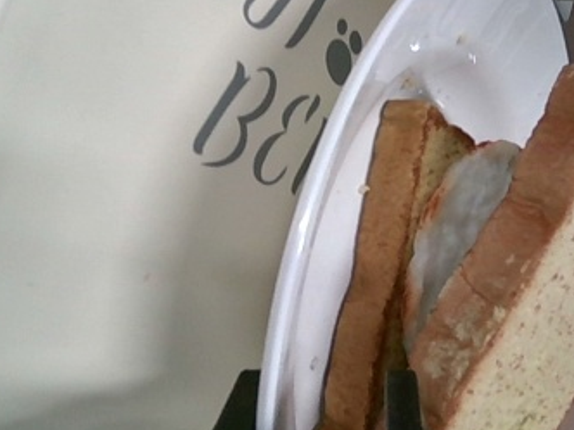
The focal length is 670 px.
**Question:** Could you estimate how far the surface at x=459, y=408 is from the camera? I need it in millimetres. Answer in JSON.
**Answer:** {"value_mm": 171}

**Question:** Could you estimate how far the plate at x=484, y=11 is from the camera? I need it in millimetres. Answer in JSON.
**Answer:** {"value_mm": 205}

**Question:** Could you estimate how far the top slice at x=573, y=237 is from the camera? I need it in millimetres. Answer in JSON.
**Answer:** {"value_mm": 183}

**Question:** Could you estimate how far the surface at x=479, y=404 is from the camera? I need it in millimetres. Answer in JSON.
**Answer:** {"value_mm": 178}

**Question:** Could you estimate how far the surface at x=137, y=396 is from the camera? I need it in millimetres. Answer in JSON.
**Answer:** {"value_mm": 169}

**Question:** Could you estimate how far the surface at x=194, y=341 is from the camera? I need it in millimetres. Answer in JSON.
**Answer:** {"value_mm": 180}

